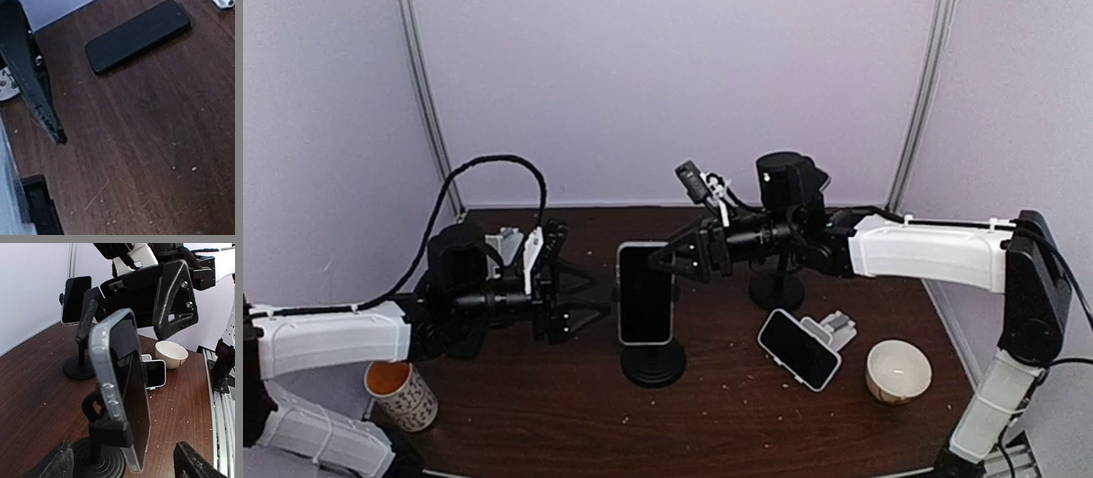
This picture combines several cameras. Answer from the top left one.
1. depth from camera for the flat black phone at [137, 36]
Roughly 51.3 cm from the viewpoint.
2. The surface at [98, 219] is how far from the camera?
Its depth is about 38.2 cm.
3. Can you tell how much farther the camera is from the surface at [42, 44] than from the surface at [158, 103]?
15.4 cm farther.
4. how far between the flat black phone at [137, 36] and the surface at [158, 103]
About 11.7 cm apart.
5. The surface at [78, 181] closer than 89 cm to the lens?
Yep.
6. Do you think the surface at [35, 5] or the surface at [168, 174] is closer to the camera?
The surface at [168, 174] is closest.
7. The surface at [215, 94] from the surface at [42, 44], distance?
It comes to 30.4 cm.
8. What's the distance to the surface at [215, 94] from the camera position?
The depth is 42.2 cm.
